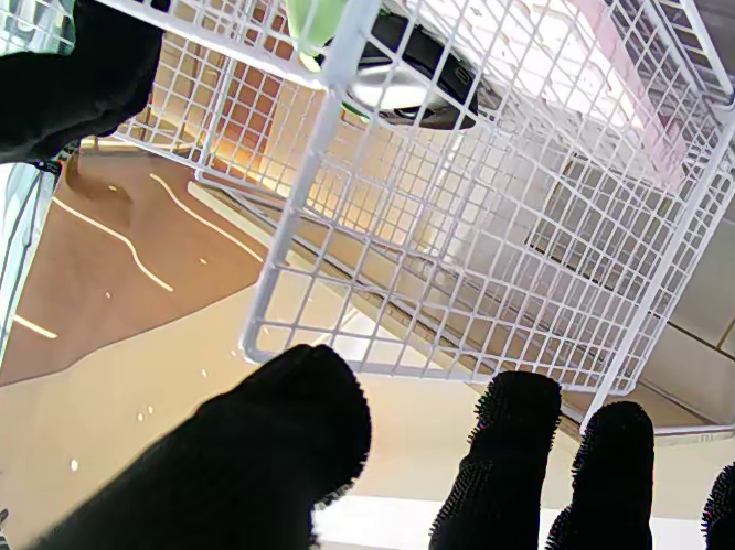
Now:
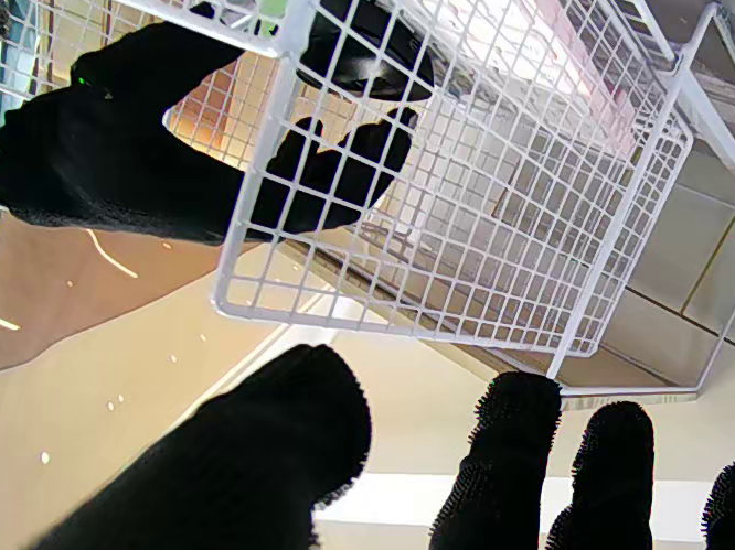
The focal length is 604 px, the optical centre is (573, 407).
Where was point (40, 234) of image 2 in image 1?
[82, 246]
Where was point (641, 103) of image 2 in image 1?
[693, 136]
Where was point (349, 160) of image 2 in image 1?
moved
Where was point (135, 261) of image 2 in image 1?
[171, 275]
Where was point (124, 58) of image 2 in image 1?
moved
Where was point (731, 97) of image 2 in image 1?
out of view
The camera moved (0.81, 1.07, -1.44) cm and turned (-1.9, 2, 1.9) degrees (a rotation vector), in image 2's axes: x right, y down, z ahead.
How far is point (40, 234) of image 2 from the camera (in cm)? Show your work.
Match in image 1: (82, 246)
Lens distortion: too large to triangulate
Depth by eye ≈ 103.3 cm
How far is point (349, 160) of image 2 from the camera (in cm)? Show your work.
Match in image 1: it moved, so can't triangulate
Depth by eye ≈ 28.7 cm
